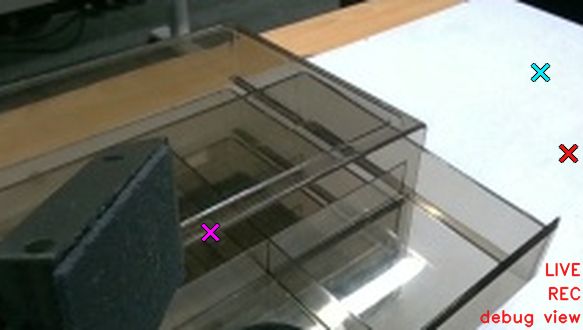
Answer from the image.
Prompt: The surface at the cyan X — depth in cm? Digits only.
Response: 50.7

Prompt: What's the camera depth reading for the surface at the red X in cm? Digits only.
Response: 41.0

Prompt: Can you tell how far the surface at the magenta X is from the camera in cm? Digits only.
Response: 19.2

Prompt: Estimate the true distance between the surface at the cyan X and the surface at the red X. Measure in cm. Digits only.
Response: 12.2

